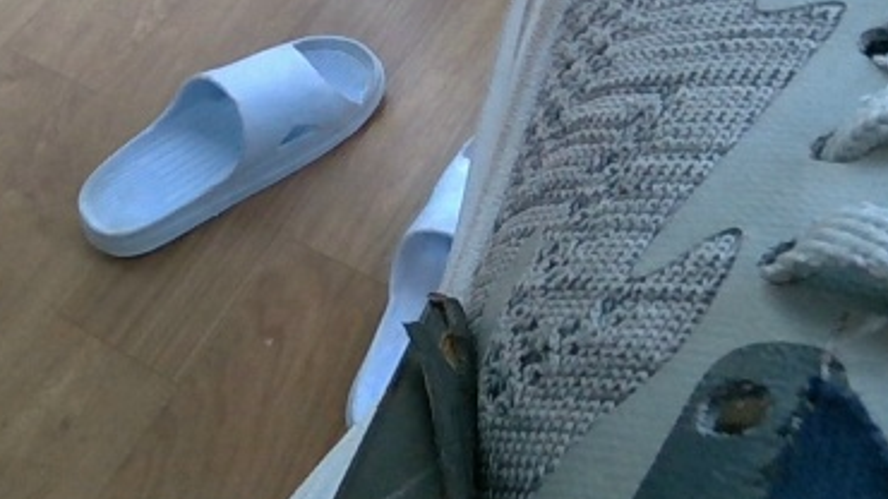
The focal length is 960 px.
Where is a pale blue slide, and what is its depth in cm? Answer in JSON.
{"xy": [250, 121], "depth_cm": 63.3}
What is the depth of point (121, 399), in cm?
58.1
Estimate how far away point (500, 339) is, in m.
0.090
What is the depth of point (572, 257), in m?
0.088
